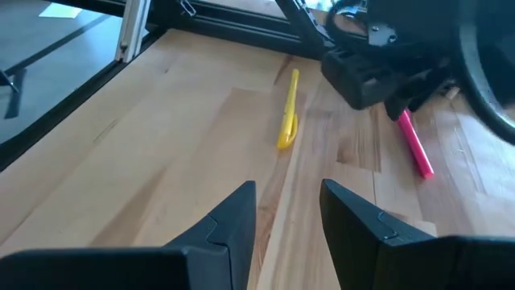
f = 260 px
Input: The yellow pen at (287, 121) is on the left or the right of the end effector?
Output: I'm going with right.
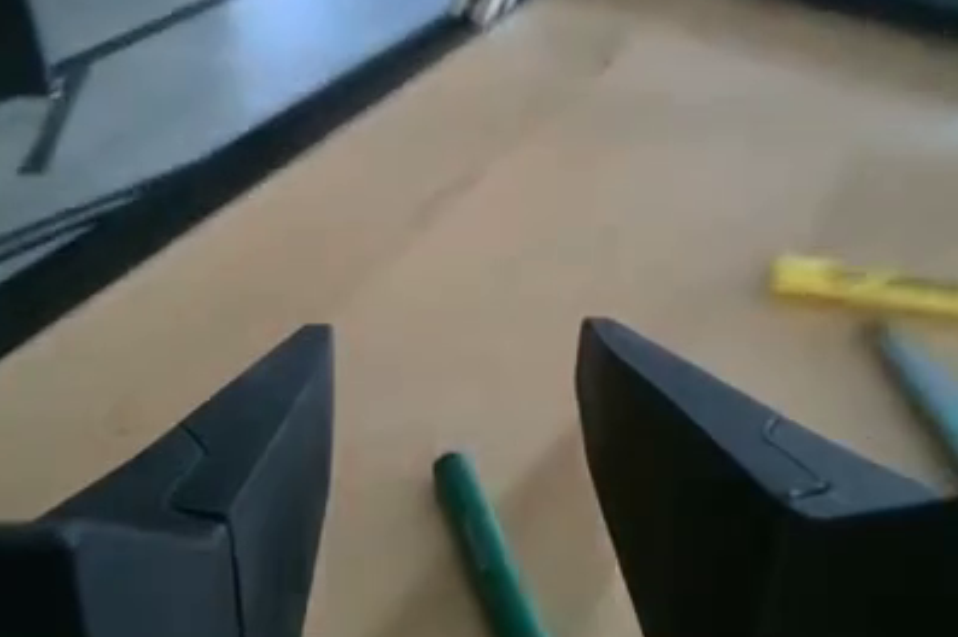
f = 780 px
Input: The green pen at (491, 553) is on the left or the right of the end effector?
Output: I'm going with right.
